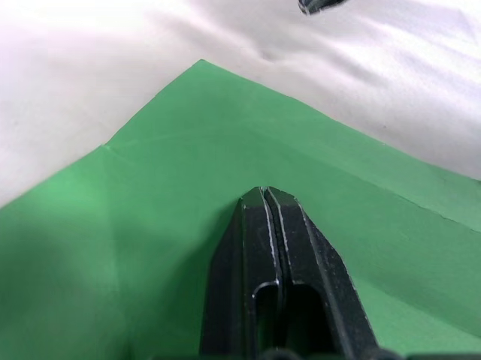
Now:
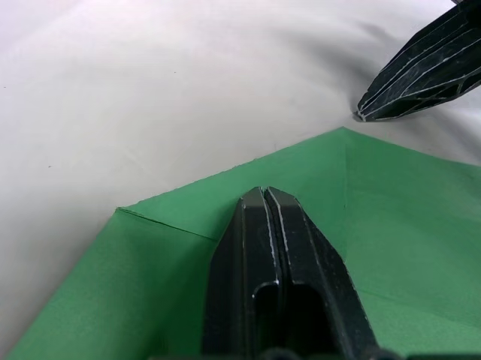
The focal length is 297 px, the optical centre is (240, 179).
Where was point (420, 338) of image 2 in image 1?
moved
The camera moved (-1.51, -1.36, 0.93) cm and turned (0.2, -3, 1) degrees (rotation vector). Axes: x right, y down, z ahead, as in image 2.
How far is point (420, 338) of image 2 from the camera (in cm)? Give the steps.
Same point in image 1: it moved, so can't triangulate
Depth ~ 8.1 cm
